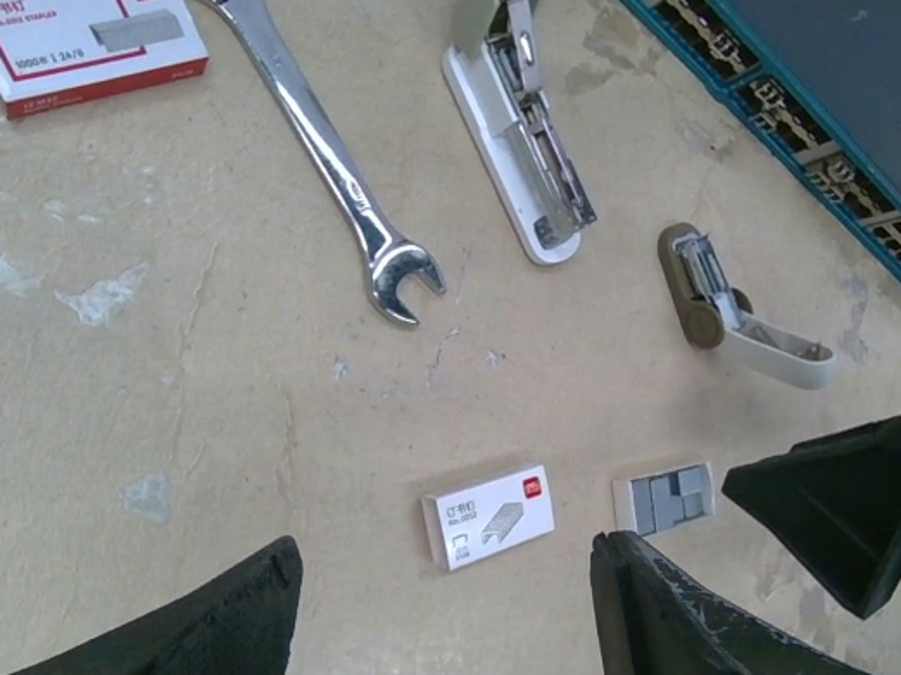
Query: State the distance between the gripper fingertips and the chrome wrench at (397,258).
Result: 18.6 centimetres
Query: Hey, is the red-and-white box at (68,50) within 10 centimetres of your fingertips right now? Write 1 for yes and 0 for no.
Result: 0
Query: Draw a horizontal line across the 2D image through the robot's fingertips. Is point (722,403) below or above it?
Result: above
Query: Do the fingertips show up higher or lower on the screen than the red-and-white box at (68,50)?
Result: lower
